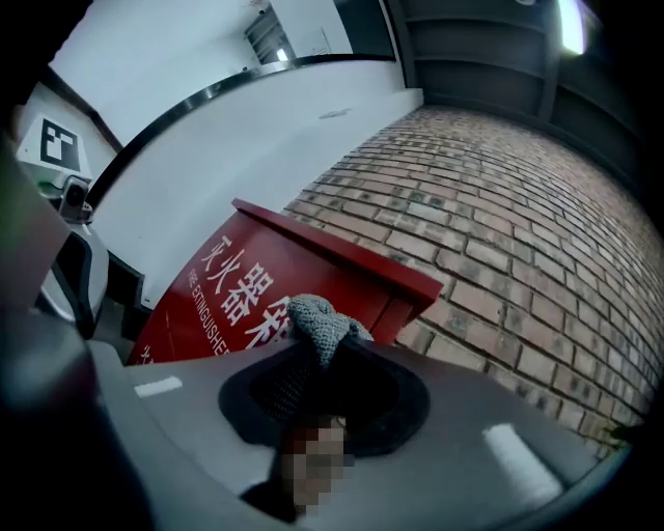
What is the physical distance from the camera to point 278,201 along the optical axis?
0.59 m

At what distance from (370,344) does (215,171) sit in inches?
26.44

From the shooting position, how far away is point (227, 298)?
15.9 cm

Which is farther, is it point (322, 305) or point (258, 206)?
point (258, 206)

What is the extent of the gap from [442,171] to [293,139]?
610mm

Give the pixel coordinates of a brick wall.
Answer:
[499, 206]

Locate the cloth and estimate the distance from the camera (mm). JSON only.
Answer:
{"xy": [320, 319], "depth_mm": 100}

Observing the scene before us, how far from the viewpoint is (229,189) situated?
48.3cm

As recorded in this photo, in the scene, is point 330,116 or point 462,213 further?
point 330,116

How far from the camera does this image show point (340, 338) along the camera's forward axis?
98mm

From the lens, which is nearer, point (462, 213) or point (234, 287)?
point (234, 287)

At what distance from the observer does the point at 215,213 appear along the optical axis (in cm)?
46.9

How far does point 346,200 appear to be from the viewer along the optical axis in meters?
0.51

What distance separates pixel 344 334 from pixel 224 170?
65.1cm

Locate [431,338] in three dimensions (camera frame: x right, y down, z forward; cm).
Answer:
(17.8, 14.0, 23.4)

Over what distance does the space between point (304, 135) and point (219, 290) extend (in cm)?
72.9

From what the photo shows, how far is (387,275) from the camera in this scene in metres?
0.11

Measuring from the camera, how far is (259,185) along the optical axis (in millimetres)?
539

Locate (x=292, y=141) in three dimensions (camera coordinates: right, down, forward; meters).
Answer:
(-0.165, -0.506, 0.569)
